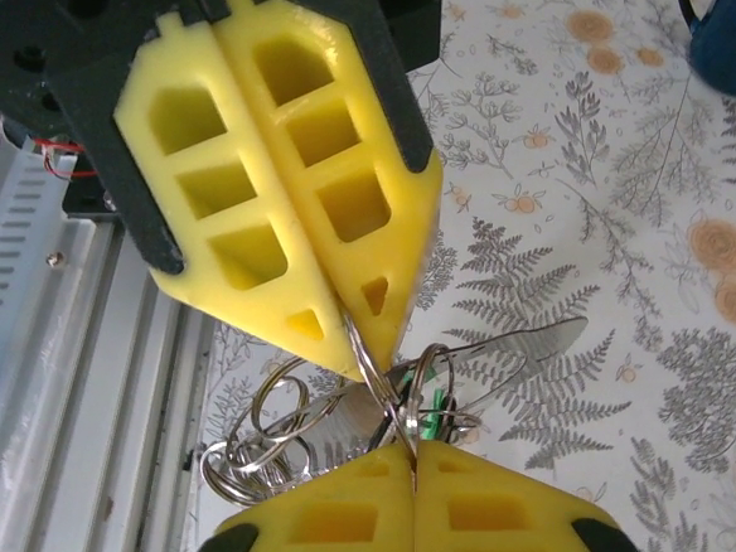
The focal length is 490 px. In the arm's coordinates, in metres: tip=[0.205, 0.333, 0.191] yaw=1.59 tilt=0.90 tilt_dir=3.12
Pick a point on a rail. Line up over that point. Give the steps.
Rail: pixel (76, 356)
Going straight down, the gripper lands at: (391, 502)
Gap right in the image ≈ -0.181 m
Gap up in the image ≈ 0.078 m
Image right, in the arm's axes = (cos(yaw), sin(yaw)) = (cos(1.59), sin(1.59)) = (-0.019, 1.000)
Image up, in the arm's axes = (-sin(yaw), cos(yaw)) = (-1.000, -0.019)
Move = gap right × image right + gap up × image up = -0.181 × (-0.019, 1.000) + 0.078 × (-1.000, -0.019) = (-0.075, -0.182) m
Target = tip + move = (0.205, 0.333) + (-0.075, -0.182) = (0.130, 0.151) m
Length of the move = √((-0.075)² + (-0.182)²) = 0.197 m
Lined up to begin with (within 0.02 m)? 0.197 ≥ 0.02, so no
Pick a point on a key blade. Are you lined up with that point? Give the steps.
Key blade: pixel (543, 343)
Going straight down, the gripper lands at: (391, 502)
Gap right in the image ≈ 0.090 m
Gap up in the image ≈ 0.085 m
Image right, in the arm's axes = (cos(yaw), sin(yaw)) = (cos(1.59), sin(1.59)) = (-0.019, 1.000)
Image up, in the arm's axes = (-sin(yaw), cos(yaw)) = (-1.000, -0.019)
Move = gap right × image right + gap up × image up = 0.090 × (-0.019, 1.000) + 0.085 × (-1.000, -0.019) = (-0.087, 0.088) m
Target = tip + move = (0.205, 0.333) + (-0.087, 0.088) = (0.118, 0.421) m
Length of the move = √((-0.087)² + 0.088²) = 0.124 m
Lined up (within 0.02 m)? 0.124 ≥ 0.02, so no
